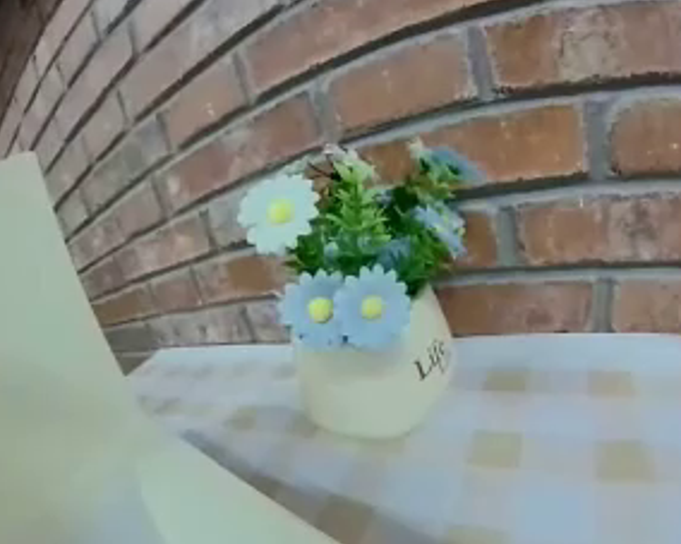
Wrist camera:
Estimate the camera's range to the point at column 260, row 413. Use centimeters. 31 cm.
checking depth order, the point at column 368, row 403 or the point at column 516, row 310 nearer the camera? The point at column 368, row 403.
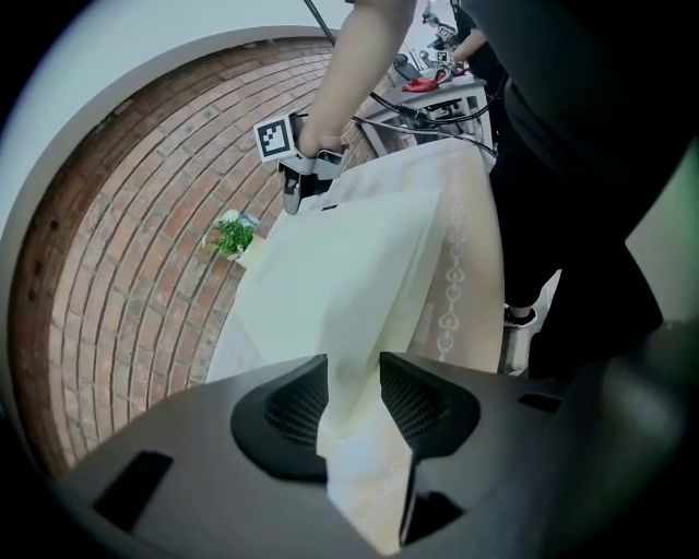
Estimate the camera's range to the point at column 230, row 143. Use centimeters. 38 cm.
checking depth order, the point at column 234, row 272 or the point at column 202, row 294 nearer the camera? The point at column 202, row 294.
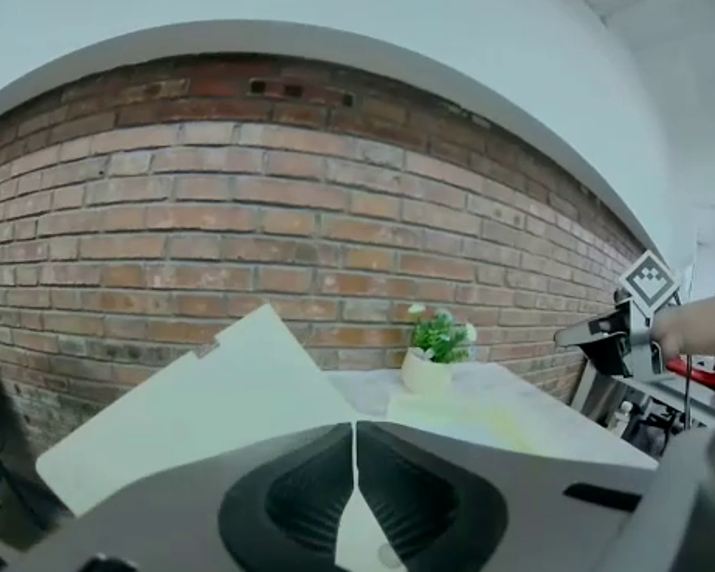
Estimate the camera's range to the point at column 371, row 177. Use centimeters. 50 cm.
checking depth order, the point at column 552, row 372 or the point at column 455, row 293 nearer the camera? The point at column 455, row 293.
